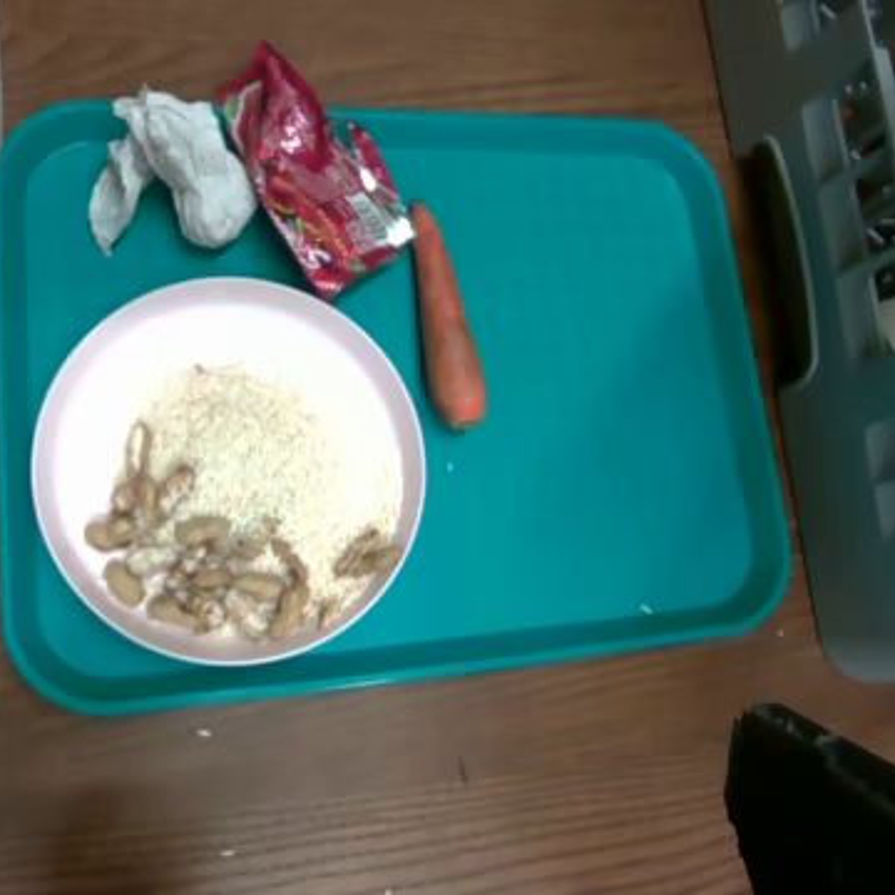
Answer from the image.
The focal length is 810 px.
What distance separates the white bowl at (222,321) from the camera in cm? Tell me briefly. Looks like 40.5 centimetres.
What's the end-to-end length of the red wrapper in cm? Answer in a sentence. It's about 12.2 centimetres long.
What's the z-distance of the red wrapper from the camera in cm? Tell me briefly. Maybe 42.7 centimetres.
